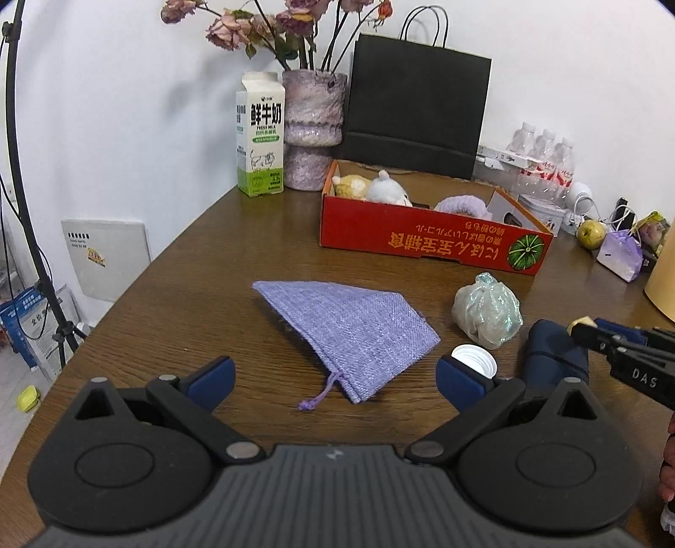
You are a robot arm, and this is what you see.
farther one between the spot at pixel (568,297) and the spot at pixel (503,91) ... the spot at pixel (503,91)
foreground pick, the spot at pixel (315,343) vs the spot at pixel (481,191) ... the spot at pixel (315,343)
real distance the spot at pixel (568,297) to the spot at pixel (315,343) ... 38cm
